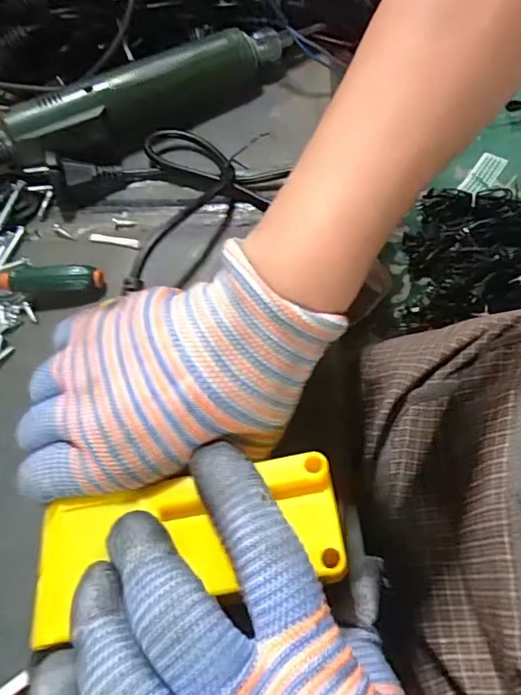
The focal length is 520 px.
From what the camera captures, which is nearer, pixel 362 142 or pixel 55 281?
pixel 362 142

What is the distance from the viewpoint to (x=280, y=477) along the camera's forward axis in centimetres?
19.1

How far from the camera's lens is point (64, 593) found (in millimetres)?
187

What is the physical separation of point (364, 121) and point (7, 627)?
0.831 ft

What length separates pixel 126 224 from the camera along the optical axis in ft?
1.108

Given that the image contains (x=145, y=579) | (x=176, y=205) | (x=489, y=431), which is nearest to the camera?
(x=145, y=579)

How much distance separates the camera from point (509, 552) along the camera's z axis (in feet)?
0.848

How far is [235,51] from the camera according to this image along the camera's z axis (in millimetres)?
372

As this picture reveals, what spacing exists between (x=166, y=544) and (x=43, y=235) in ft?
0.814

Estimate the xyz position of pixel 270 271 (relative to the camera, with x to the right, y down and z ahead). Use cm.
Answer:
(0.4, -2.8, 18.8)

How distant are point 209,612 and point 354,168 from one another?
0.158 meters

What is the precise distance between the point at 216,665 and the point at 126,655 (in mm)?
25

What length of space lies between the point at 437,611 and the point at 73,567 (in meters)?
0.233

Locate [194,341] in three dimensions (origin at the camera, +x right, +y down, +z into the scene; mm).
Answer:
(-24, -3, 193)

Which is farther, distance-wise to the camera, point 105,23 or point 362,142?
point 105,23

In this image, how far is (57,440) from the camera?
20.4 cm

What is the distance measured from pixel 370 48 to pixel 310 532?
0.196 meters

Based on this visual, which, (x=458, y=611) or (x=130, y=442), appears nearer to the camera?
(x=130, y=442)

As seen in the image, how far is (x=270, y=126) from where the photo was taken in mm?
384

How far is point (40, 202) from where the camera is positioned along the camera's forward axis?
1.156 ft

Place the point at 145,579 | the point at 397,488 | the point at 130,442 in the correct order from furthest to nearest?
the point at 397,488 > the point at 130,442 > the point at 145,579

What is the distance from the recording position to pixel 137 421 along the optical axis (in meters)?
0.190

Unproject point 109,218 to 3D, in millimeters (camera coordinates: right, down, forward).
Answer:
(-97, -85, 342)
